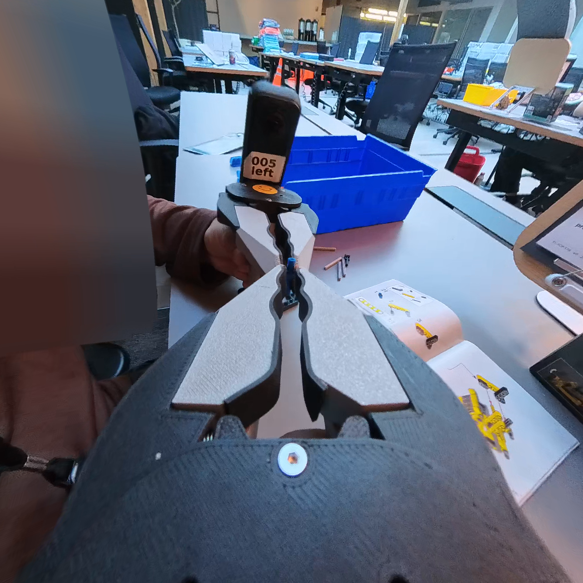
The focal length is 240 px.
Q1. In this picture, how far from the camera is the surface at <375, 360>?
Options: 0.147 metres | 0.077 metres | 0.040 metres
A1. 0.077 metres

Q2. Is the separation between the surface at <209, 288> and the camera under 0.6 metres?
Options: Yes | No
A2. Yes

